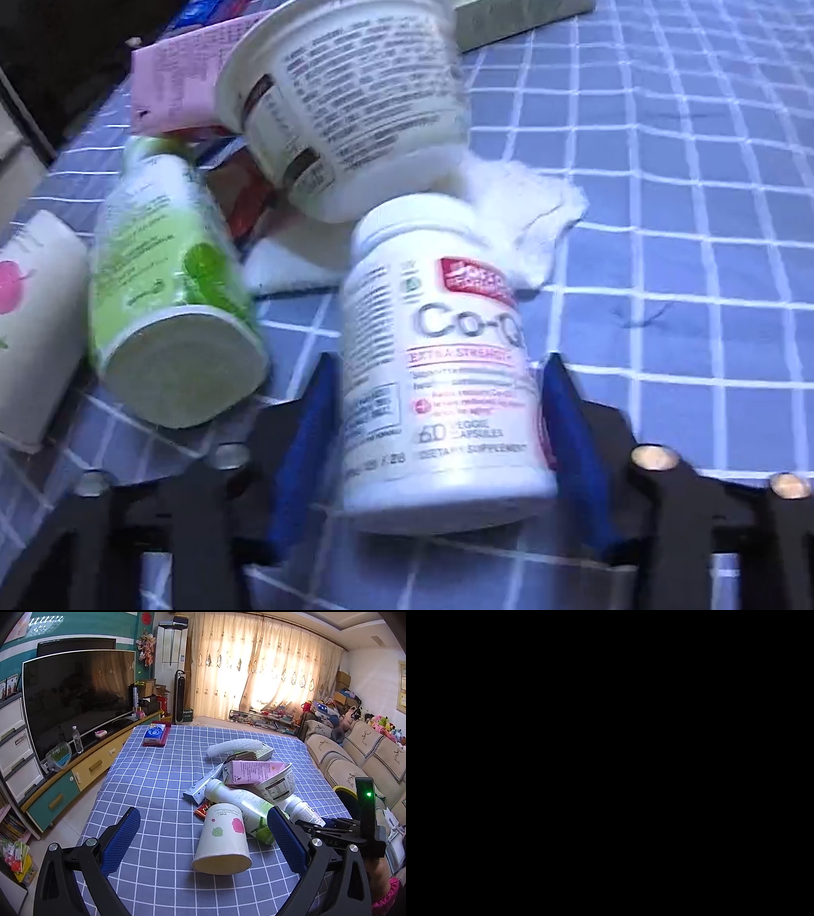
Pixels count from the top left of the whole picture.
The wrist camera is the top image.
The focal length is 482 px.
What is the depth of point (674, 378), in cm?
12.2
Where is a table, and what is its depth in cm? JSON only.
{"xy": [757, 205], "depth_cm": 15.1}
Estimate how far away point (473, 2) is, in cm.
24.0
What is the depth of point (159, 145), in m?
0.179
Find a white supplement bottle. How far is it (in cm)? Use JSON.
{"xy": [441, 361], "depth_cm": 9.4}
